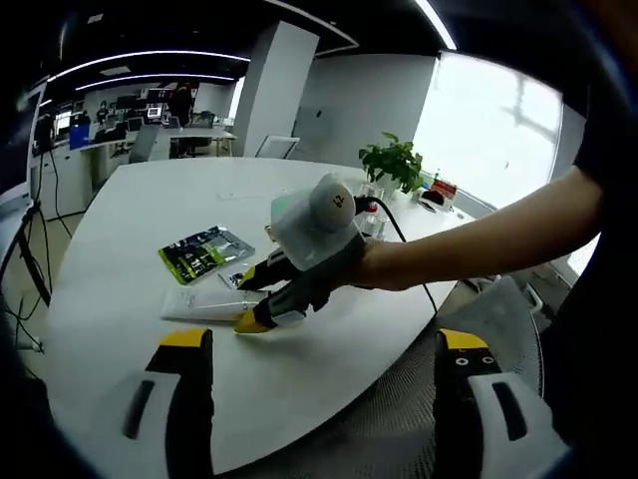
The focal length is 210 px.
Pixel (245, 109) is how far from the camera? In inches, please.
96.2 in
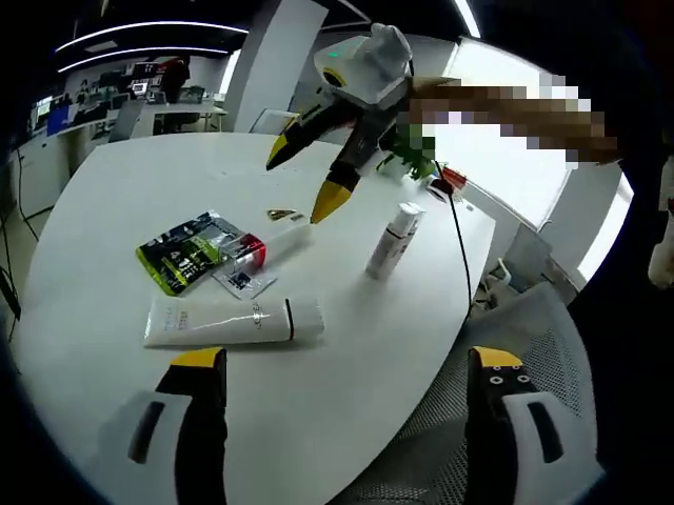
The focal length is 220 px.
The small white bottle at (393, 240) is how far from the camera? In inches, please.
12.3 in
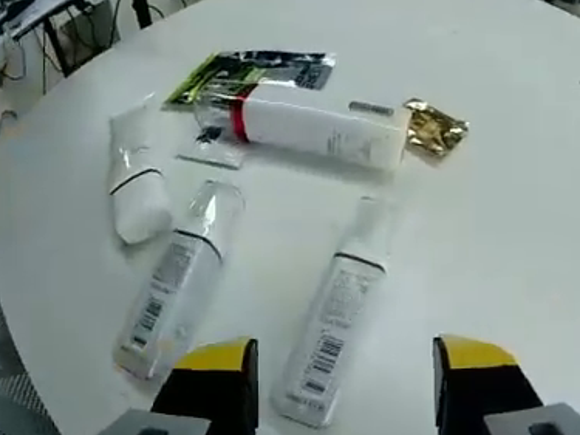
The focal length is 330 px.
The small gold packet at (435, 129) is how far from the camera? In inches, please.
9.7 in
